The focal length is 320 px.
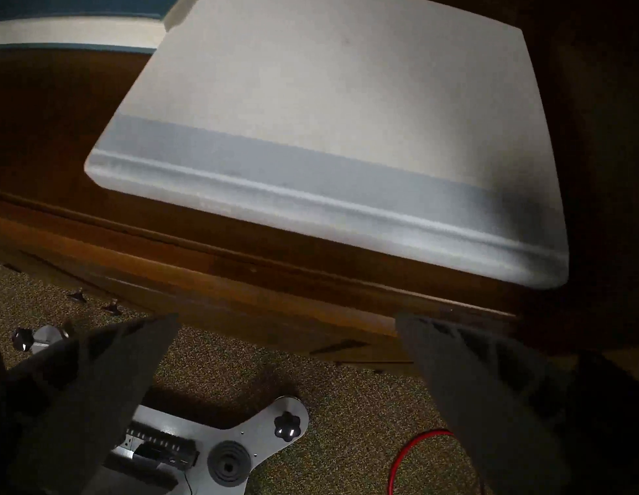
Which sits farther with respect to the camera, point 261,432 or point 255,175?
point 261,432

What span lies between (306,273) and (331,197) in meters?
0.039

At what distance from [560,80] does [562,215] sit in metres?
0.105

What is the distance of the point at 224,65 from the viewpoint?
165mm

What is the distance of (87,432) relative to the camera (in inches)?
2.44

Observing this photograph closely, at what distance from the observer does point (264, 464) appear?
2.510 ft

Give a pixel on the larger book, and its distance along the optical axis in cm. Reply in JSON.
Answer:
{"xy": [328, 91], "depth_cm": 16.5}

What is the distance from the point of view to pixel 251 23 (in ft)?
0.587

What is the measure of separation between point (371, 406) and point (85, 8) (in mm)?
941

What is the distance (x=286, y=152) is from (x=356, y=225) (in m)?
0.048

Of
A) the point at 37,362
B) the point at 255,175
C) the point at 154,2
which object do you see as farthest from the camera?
the point at 154,2

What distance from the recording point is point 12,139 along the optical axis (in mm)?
158

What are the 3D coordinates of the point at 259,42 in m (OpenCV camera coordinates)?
(-0.034, -0.122, 0.174)

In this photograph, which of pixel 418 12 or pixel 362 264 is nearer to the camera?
pixel 362 264

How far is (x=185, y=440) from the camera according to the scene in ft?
2.217

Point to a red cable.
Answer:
[391, 489]

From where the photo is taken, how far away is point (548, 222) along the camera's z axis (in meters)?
0.151

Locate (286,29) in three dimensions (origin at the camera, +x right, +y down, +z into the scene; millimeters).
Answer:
(-19, -134, 179)

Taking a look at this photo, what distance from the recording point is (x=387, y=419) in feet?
2.735
